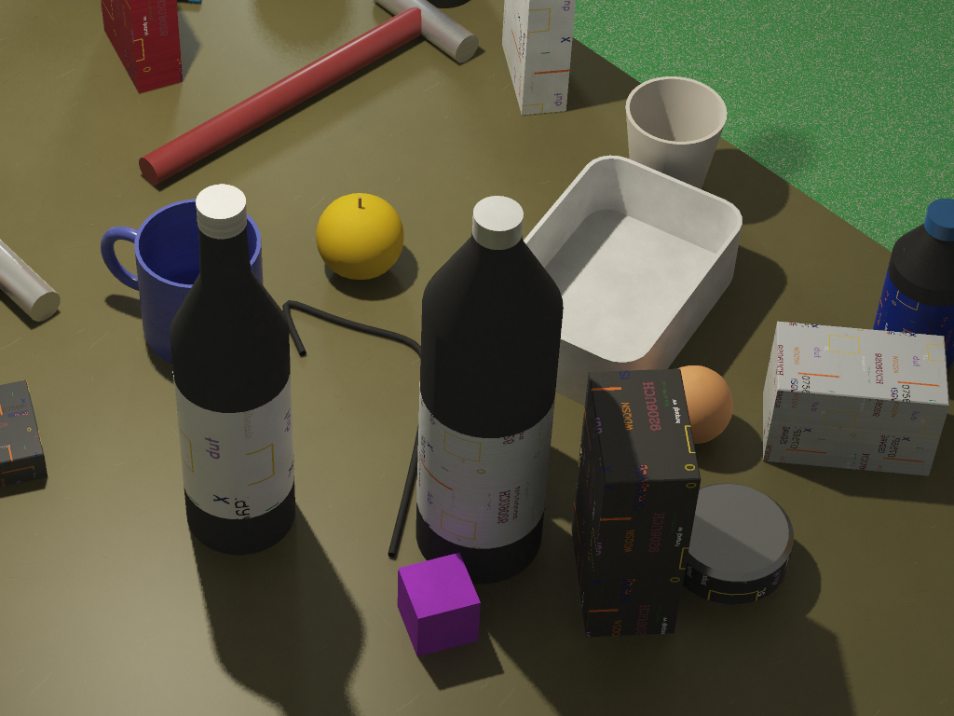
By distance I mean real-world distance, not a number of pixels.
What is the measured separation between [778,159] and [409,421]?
4.018 feet

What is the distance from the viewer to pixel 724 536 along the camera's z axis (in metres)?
1.544

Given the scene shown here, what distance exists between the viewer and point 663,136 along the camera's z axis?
1820mm

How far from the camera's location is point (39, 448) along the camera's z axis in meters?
1.584

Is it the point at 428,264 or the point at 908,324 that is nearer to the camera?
the point at 908,324

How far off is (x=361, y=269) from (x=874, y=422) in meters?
0.401

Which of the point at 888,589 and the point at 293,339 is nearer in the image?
the point at 888,589

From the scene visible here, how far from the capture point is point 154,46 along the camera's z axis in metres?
1.846

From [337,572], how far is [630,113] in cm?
44.7

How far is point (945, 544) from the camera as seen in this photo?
159.0 centimetres

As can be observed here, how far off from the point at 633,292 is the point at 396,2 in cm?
37.1

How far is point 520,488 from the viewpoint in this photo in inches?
58.52

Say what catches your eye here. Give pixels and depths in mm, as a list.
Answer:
- bottle (233, 391): 1435 mm

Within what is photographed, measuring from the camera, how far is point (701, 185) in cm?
180.3

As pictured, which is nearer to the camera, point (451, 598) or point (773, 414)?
point (451, 598)

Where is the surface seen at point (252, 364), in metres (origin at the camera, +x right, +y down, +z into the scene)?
(-0.141, 0.004, 1.425)

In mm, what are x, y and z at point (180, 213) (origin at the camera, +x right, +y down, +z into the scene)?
(-219, -106, 1674)

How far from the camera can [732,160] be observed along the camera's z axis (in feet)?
6.062
